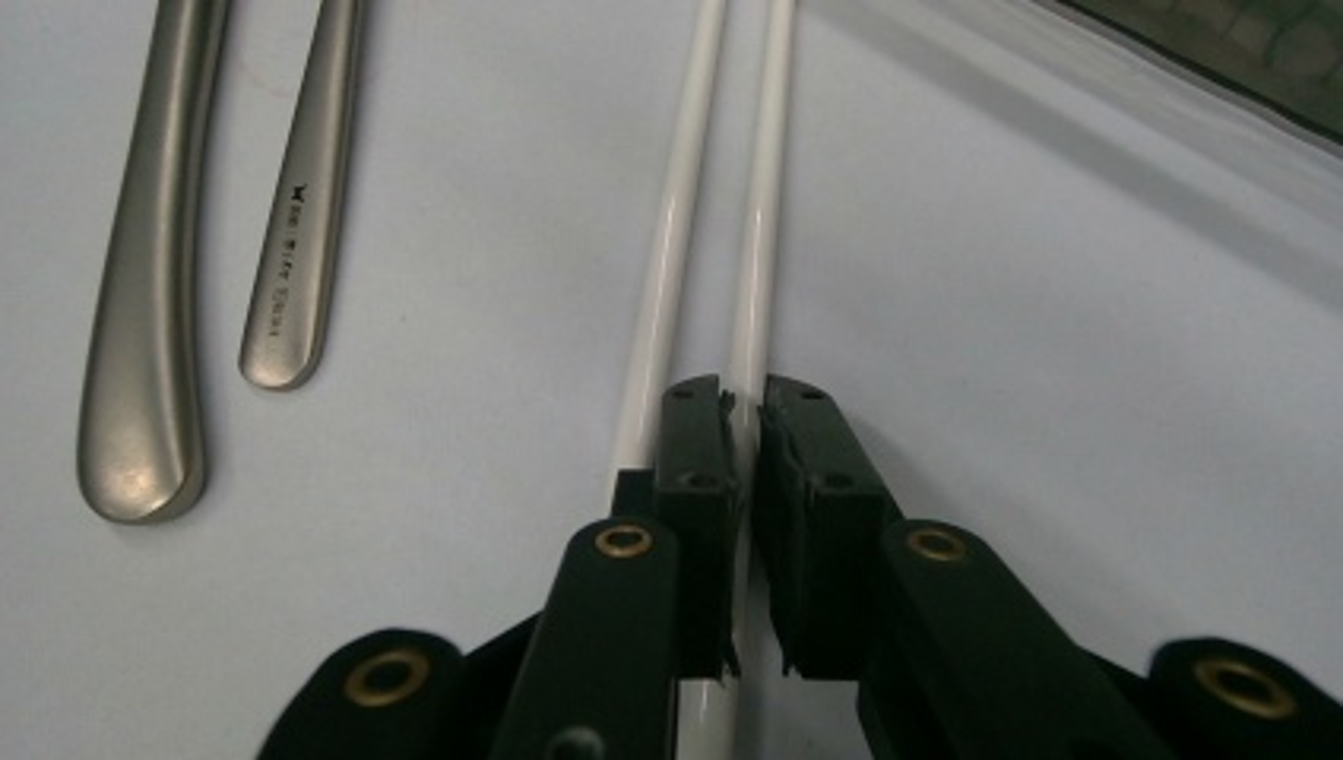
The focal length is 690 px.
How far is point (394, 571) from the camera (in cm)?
10.7
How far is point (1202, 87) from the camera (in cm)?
13.3
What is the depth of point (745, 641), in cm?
8.5
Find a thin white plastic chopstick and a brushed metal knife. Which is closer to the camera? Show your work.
Thin white plastic chopstick: pixel (701, 704), depth ≈ 8.3 cm
Brushed metal knife: pixel (292, 292), depth ≈ 12.2 cm
Depths: 8.3 < 12.2
Closer: thin white plastic chopstick
